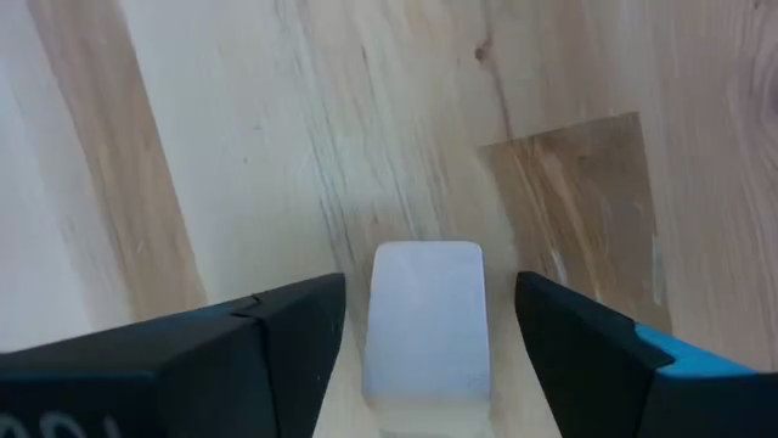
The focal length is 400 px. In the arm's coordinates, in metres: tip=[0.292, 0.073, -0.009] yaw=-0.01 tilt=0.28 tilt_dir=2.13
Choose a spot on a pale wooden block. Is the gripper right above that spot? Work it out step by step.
Pale wooden block: pixel (427, 319)
Where the gripper would land: (429, 291)
Error right in the picture ≈ 0.001 m
Error up in the picture ≈ -0.002 m
Picture right, in the arm's axes = (cos(yaw), sin(yaw)) = (cos(-0.01), sin(-0.01)) = (1.000, -0.010)
Picture up, in the arm's axes = (-sin(yaw), cos(yaw)) = (0.010, 1.000)
Move = error right × picture right + error up × picture up = 0.001 × (1.000, -0.010) + (-0.002) × (0.010, 1.000) = (0.001, -0.002) m
Target = tip + move = (0.292, 0.073) + (0.001, -0.002) = (0.293, 0.071) m
Distance to move = √(0.001² + (-0.002)²) = 0.002 m
Lined up (within 0.02 m)? 0.002 < 0.02, so yes
